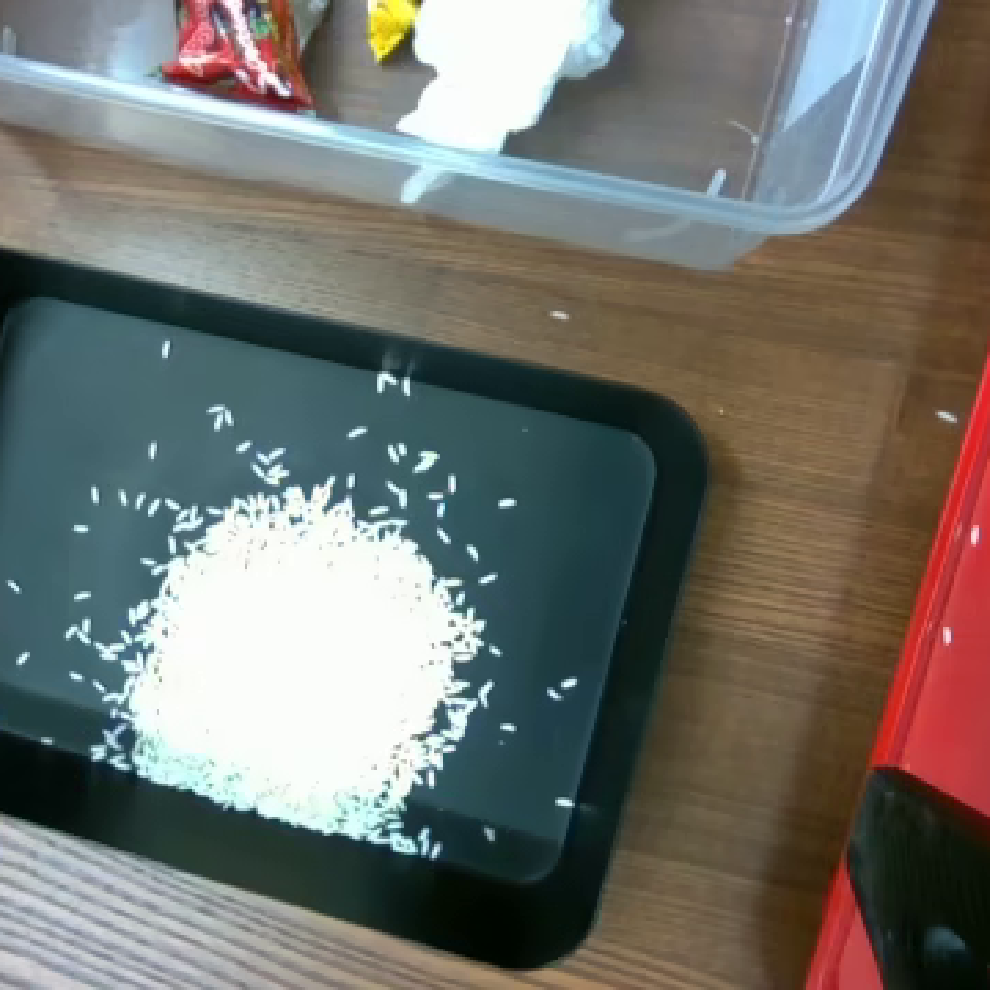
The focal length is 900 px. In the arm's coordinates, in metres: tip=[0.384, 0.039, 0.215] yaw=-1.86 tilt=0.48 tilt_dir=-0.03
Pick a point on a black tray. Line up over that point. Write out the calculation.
Black tray: at (70, 367)
Where the gripper would land: (506, 597)
Error right in the picture ≈ -0.162 m
Error up in the picture ≈ 0.082 m
Picture right, in the arm's axes = (cos(yaw), sin(yaw)) = (cos(-1.86), sin(-1.86)) = (-0.285, -0.958)
Picture up, in the arm's axes = (-sin(yaw), cos(yaw)) = (0.958, -0.285)
Move = error right × picture right + error up × picture up = -0.162 × (-0.285, -0.958) + 0.082 × (0.958, -0.285) = (0.125, 0.132) m
New position = tip + move = (0.384, 0.039) + (0.125, 0.132) = (0.509, 0.171) m
Distance to move = √(0.125² + 0.132²) = 0.182 m
Already lined up (within 0.02 m)? 0.182 ≥ 0.02, so no
